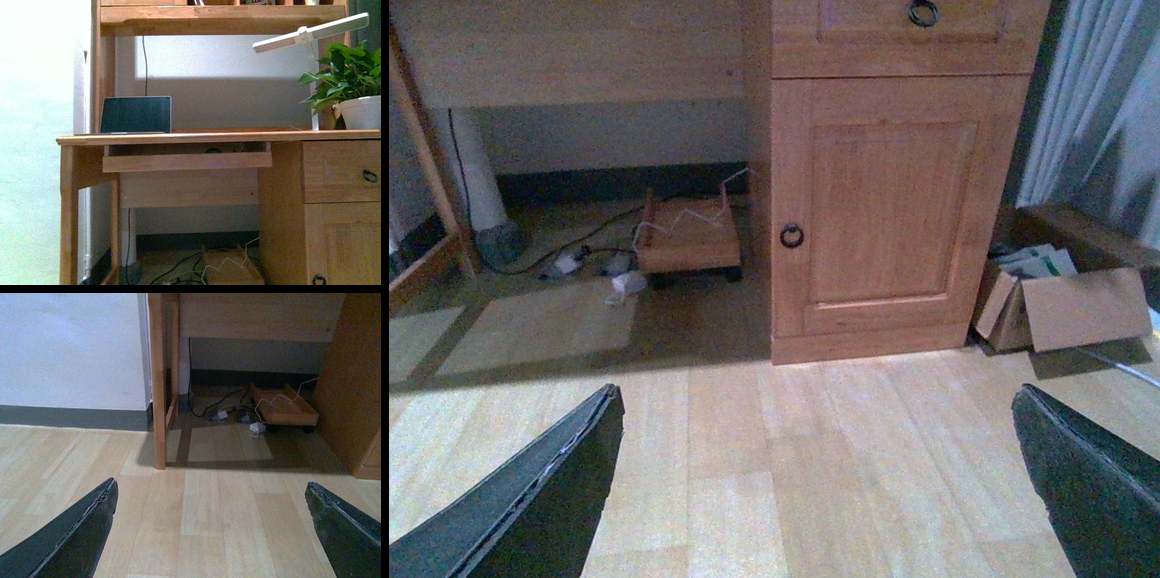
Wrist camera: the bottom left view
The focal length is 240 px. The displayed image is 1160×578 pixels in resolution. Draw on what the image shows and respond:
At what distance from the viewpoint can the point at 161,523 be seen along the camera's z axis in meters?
0.708

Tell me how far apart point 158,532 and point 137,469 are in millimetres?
310

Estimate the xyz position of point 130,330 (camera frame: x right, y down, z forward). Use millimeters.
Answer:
(-262, -472, 1028)

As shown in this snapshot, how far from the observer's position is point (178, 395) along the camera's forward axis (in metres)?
1.256

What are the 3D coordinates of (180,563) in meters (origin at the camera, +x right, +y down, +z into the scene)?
(-0.024, 0.319, 0.601)

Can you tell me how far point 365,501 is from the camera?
0.808 meters

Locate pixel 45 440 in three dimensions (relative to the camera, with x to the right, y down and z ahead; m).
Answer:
(-0.671, 0.005, 1.097)

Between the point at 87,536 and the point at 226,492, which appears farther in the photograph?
the point at 226,492

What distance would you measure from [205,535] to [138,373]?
80.3cm

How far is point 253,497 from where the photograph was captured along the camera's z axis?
81.2 cm

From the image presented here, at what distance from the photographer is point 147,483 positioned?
33.83 inches

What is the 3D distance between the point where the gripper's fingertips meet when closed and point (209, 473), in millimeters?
823

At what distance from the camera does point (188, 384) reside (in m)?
1.282

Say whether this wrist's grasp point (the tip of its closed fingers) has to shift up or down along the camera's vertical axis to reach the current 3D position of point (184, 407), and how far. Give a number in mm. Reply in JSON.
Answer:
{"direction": "up", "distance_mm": 197}

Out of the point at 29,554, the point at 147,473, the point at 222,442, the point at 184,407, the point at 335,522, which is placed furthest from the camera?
the point at 184,407

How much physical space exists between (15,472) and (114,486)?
1.023 meters

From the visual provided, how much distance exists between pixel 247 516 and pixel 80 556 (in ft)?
2.388

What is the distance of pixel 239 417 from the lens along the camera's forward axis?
1.335 meters

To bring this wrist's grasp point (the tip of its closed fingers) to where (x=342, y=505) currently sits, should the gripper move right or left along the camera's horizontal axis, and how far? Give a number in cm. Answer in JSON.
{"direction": "right", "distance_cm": 4.4}

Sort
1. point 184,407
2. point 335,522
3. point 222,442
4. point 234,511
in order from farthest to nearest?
point 184,407 > point 222,442 > point 234,511 > point 335,522

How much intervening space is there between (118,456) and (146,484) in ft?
0.726

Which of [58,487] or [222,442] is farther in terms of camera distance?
[222,442]

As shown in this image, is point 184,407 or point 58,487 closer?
point 58,487

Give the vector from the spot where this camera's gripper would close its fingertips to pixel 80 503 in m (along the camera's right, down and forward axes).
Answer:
(-0.047, 0.001, -0.021)

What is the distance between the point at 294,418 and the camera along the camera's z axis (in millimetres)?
1149

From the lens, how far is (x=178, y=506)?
0.768 metres

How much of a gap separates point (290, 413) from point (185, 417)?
542 millimetres
